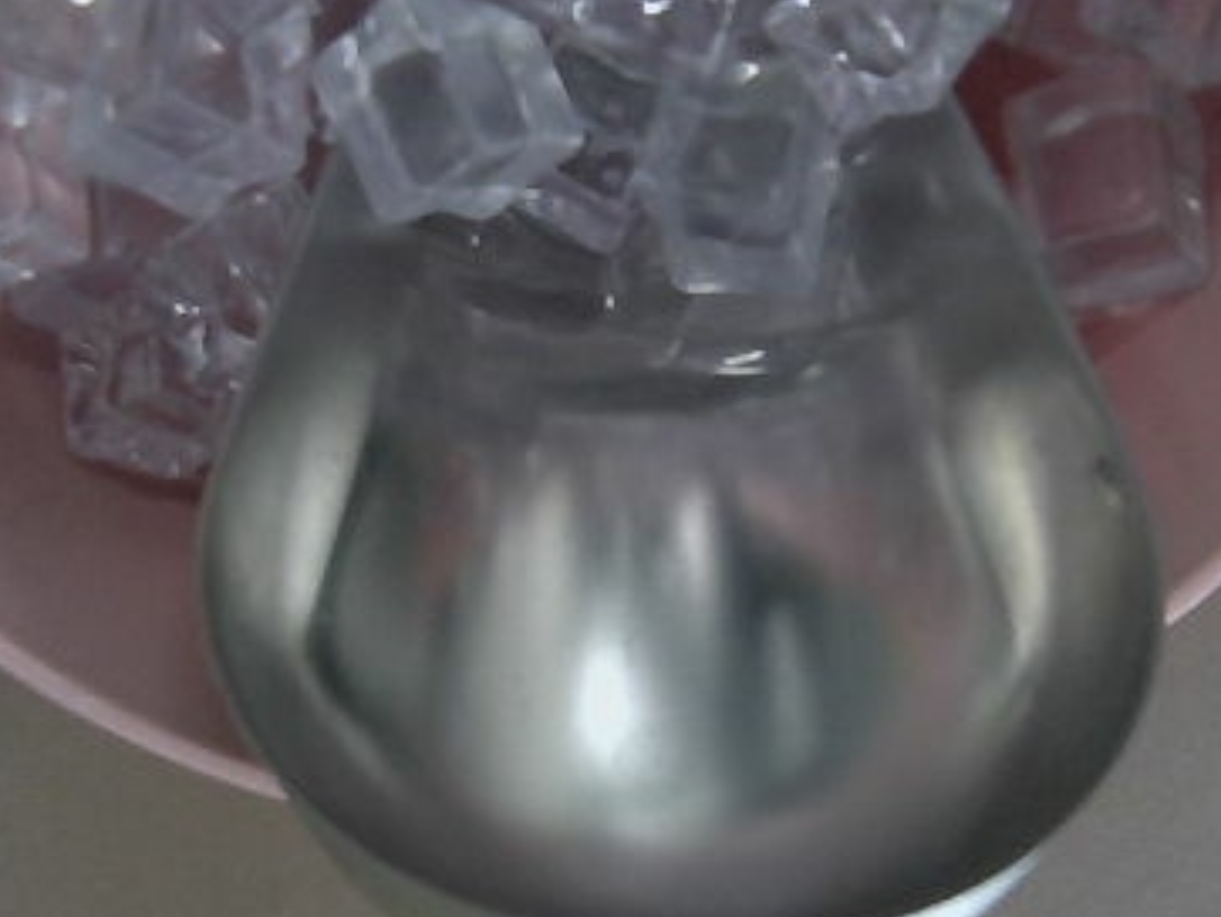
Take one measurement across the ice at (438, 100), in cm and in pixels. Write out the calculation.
Real size ≈ 2.4 cm
Edge pixels: (350, 151), (540, 43)
Size in pixels = √((540 - 350)² + (151 - 43)²) = 219 px
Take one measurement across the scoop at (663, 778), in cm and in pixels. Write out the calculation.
Real size ≈ 8.3 cm
Edge pixels: (391, 909), (1152, 546)
Size in pixels = √((1152 - 391)² + (909 - 546)²) = 843 px
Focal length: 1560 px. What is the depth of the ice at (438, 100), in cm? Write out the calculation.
Distance = focal length × real size / size in pixels = 1560 × 2.4 / 219 = 17.1 cm
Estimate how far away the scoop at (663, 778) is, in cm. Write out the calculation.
Distance = focal length × real size / size in pixels = 1560 × 8.3 / 843 = 15.4 cm
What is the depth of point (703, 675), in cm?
14.7
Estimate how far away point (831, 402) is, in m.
0.159
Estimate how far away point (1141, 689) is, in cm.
15.4
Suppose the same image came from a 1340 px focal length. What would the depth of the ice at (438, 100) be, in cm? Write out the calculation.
Distance = focal length × real size / size in pixels = 1340 × 2.4 / 219 = 14.7 cm
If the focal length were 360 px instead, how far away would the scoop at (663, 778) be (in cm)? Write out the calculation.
Distance = focal length × real size / size in pixels = 360 × 8.3 / 843 = 3.5 cm
